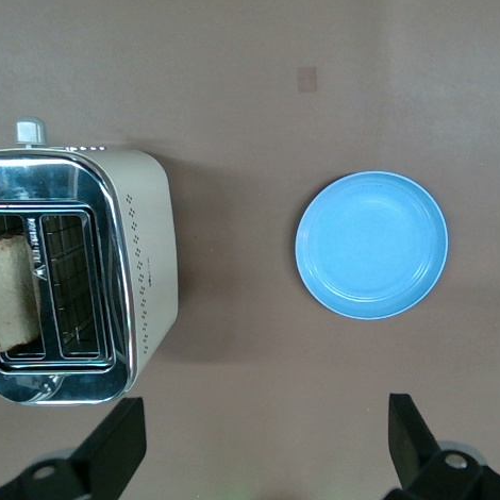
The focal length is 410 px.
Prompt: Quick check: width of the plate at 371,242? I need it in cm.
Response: Looks like 19.8 centimetres.

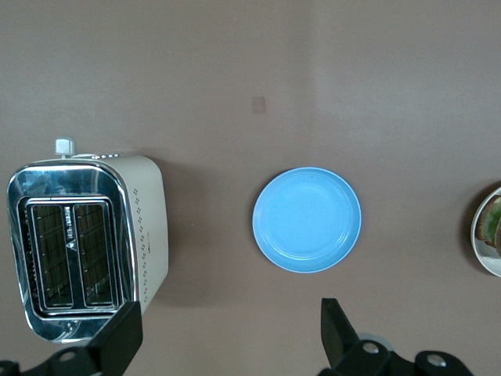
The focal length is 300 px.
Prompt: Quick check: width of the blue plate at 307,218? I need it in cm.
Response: Looks like 19.8 centimetres.

